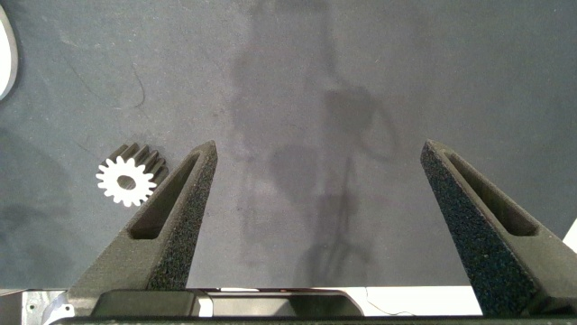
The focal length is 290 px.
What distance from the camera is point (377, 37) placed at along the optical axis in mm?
234

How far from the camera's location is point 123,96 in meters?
0.248

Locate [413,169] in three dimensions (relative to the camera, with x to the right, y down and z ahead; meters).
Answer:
(0.121, 0.006, 0.292)

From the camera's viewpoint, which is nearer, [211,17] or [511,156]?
[211,17]

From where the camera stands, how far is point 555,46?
9.54 inches

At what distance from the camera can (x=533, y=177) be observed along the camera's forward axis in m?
0.300

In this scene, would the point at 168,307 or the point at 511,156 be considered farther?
the point at 511,156

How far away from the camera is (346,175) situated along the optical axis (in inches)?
11.53

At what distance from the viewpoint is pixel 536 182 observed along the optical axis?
30.4 centimetres

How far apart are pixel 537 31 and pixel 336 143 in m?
0.185

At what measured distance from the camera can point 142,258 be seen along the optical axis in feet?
0.233

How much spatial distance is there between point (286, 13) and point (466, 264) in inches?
8.10

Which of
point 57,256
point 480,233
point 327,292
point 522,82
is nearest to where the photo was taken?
point 480,233

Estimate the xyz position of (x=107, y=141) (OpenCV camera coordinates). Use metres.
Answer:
(-0.169, -0.020, 0.266)

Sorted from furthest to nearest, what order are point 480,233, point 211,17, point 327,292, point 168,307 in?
1. point 327,292
2. point 211,17
3. point 480,233
4. point 168,307

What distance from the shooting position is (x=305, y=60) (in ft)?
0.789

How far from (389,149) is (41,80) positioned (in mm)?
307

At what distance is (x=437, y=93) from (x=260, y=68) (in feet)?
0.513

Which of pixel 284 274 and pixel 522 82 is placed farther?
pixel 284 274

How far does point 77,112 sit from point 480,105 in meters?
0.358

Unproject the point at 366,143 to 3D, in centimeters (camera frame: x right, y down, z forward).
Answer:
(7.0, -1.8, 27.7)

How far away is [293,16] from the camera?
0.225 meters

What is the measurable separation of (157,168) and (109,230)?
11.3 centimetres
